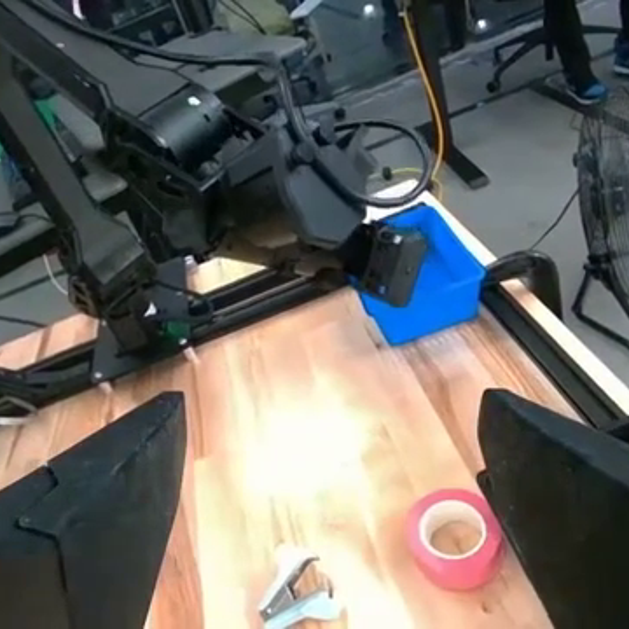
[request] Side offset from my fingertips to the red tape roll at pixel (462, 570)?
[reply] Right by 4.0in
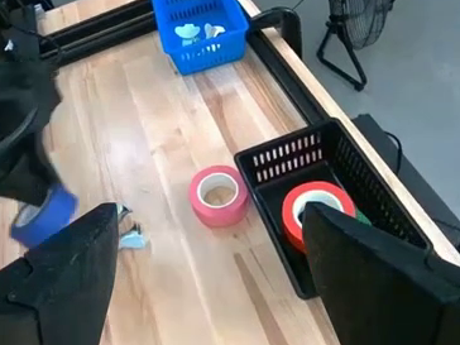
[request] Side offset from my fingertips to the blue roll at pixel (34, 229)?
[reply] Left by 5.1in
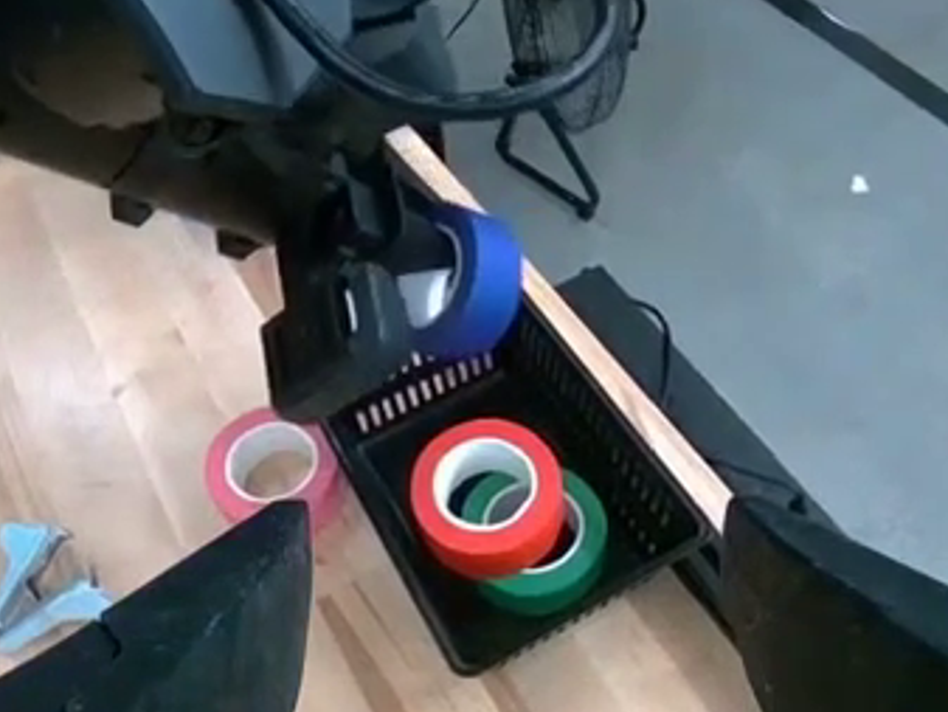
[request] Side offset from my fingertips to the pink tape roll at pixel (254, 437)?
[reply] Left by 3.9in
